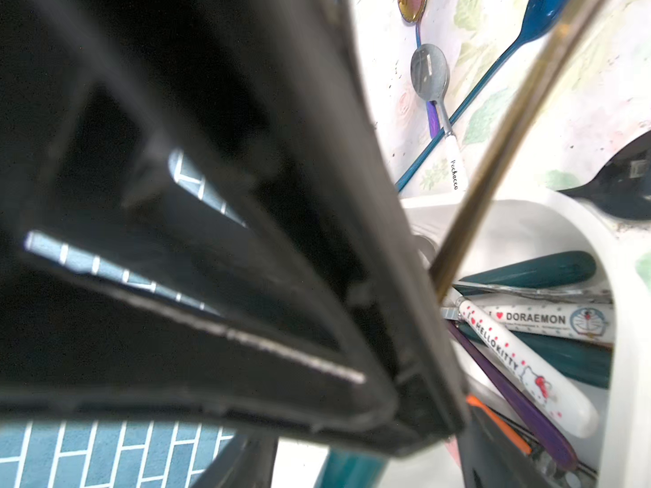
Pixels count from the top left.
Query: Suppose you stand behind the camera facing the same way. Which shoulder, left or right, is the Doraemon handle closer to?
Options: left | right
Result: right
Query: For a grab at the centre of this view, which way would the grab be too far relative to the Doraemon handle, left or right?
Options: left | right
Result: left
